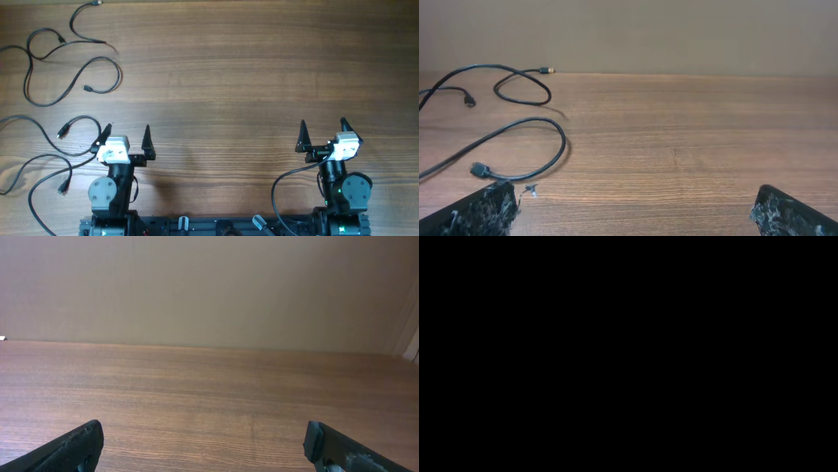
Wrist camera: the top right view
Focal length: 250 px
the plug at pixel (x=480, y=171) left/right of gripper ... left
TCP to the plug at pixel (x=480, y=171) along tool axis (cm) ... 18
